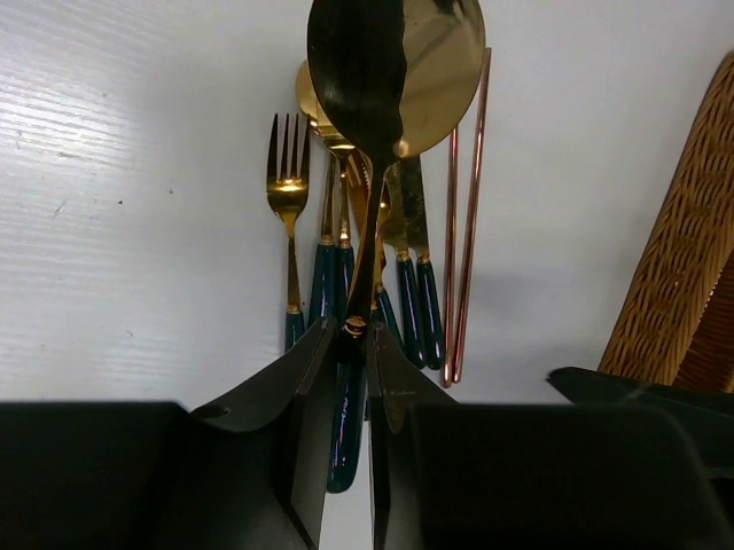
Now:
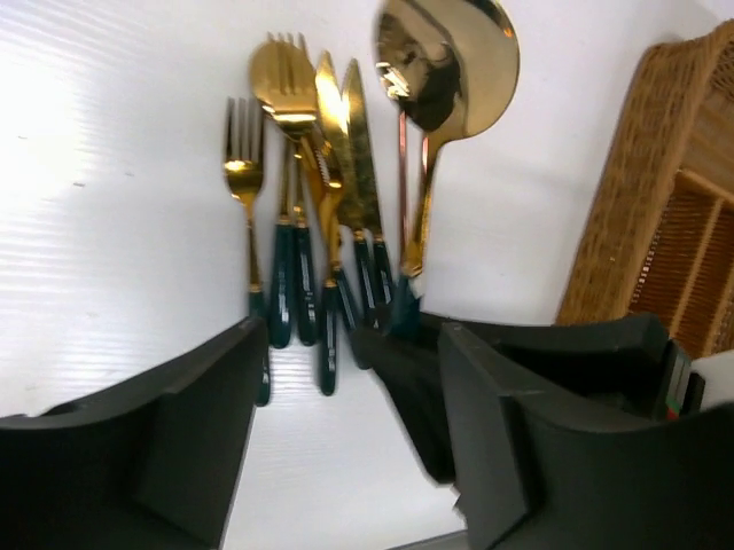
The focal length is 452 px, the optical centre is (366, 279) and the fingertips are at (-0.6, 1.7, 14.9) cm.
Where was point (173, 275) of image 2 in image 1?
[211, 294]
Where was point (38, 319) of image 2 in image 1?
[76, 335]
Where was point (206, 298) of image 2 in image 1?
[243, 317]
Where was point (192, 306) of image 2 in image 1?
[228, 325]
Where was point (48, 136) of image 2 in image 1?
[90, 153]
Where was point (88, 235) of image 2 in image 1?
[127, 253]
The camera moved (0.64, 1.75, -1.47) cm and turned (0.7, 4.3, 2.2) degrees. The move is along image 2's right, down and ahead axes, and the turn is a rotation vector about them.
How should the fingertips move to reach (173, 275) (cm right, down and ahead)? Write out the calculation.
In image 1: (211, 294)
Lens distortion: small
With the camera's turn undone = (211, 294) rotated by (-0.7, -4.3, -2.2) degrees = (173, 307)
Parallax in y = 307 - 275 = 32 px
Pixels from centre = 307 - 279 = 28 px
Depth = (focal length * move down - pixels from centre * move ahead) / parallax = (452 * 1.75 - 28 * (-1.47)) / 32 = (791 - (-41.16)) / 32 = 832.16 / 32 = 26.0 cm
Right of the camera = (x - centre x) * depth / focal length = (173 - 366) * 26.0 / 452 = -11.1 cm
Down from the camera = (y - centre y) * depth / focal length = (275 - 279) * 26.0 / 452 = -0.2 cm
From the fingertips = (right, down, depth) - fingertips = (-11.1, -0.2, 26.0) - (-0.6, 1.7, 14.9) = (-10.5, -1.9, 11.1) cm
Between the fingers? no
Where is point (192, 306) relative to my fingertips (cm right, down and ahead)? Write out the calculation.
In image 1: (228, 325)
Lens distortion: small
With the camera's turn undone = (228, 325) rotated by (-0.7, -4.3, -2.2) degrees = (192, 338)
Parallax in y = 338 - 306 = 32 px
Pixels from centre = 338 - 279 = 59 px
Depth = (focal length * move down - pixels from centre * move ahead) / parallax = (452 * 1.75 - 59 * (-1.47)) / 32 = (791 - (-86.73)) / 32 = 877.73 / 32 = 27.4 cm
Right of the camera: about -10.7 cm
Down from the camera: about 1.7 cm
From the fingertips = (right, down, depth) - fingertips = (-10.7, 1.7, 27.4) - (-0.6, 1.7, 14.9) = (-10.1, 0.0, 12.5) cm
Between the fingers? no
